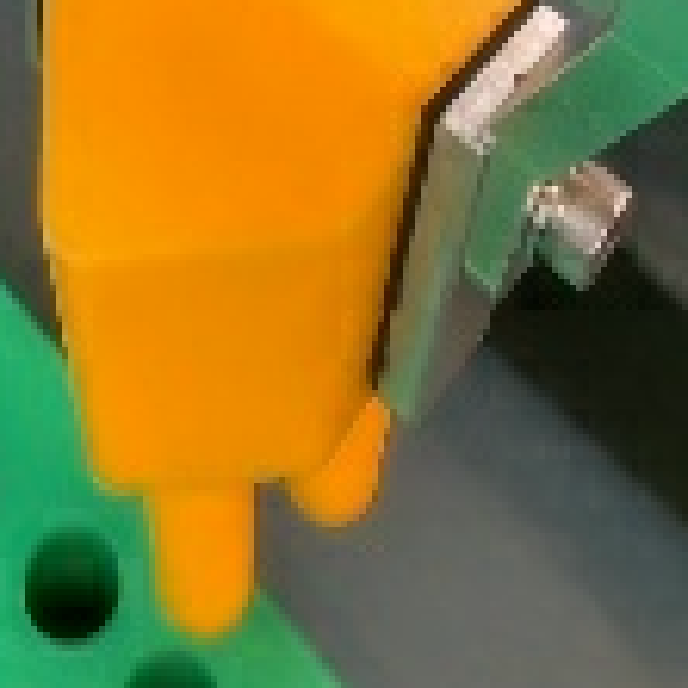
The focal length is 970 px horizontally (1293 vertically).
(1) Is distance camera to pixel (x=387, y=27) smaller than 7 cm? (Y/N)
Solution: N
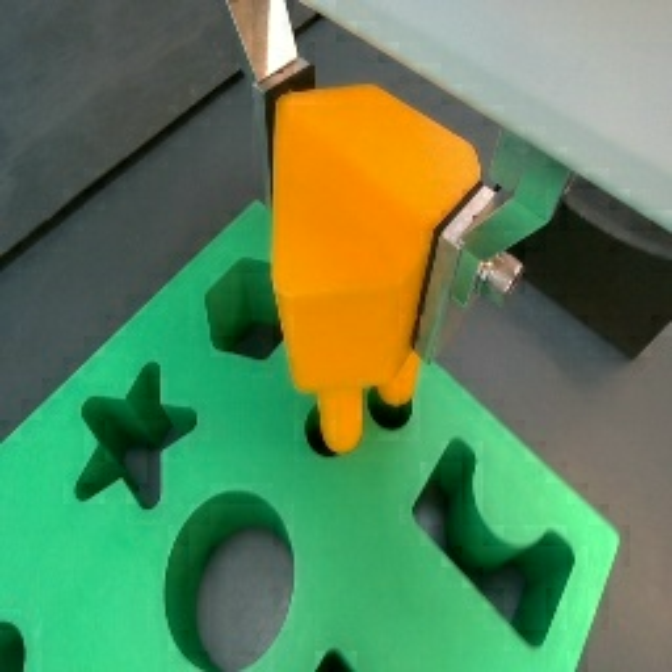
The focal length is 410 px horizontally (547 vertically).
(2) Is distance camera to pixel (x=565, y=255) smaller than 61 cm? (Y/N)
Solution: Y
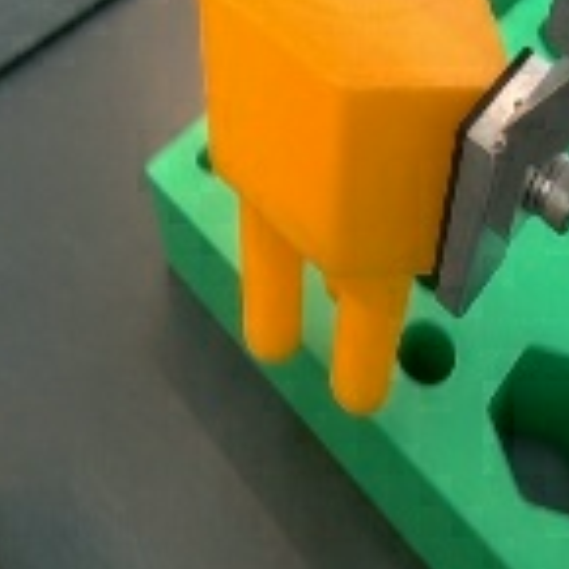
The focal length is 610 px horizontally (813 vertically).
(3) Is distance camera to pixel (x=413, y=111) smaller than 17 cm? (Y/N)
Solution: Y
